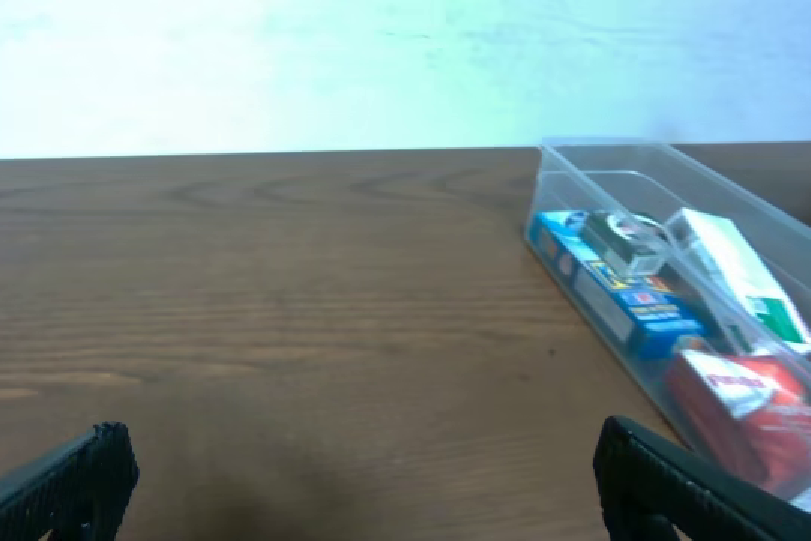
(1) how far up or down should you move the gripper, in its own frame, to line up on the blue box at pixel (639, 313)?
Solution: 4.3 inches down
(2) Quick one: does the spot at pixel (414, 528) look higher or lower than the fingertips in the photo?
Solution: lower
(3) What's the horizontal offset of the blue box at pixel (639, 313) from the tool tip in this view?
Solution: 8.2 inches right
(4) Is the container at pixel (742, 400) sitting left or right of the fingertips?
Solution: right
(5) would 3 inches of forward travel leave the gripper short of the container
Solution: yes
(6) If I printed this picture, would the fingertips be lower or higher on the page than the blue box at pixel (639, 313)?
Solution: lower
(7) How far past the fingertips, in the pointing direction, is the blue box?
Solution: approximately 9.2 inches
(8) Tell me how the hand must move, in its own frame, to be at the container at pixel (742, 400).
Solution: 9.0 inches right, then 4.8 inches down, then 6.0 inches forward
